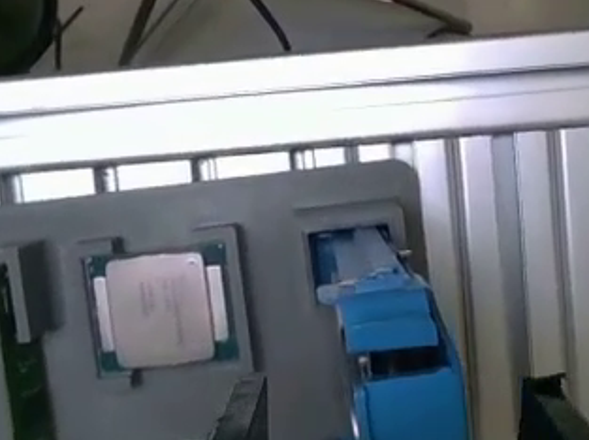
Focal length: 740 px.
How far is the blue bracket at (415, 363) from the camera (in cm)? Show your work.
Physical size ≈ 2.1 cm
Edges: (348, 379), (456, 354)
Apparent size = √((456 − 348)² + (379 − 354)²) = 111 px
Depth = focal length × physical size ÷ apparent size = 740 × 2.1 ÷ 111 = 14.0 cm
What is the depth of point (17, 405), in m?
0.268
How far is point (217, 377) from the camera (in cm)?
28.8
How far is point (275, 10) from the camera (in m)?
1.083
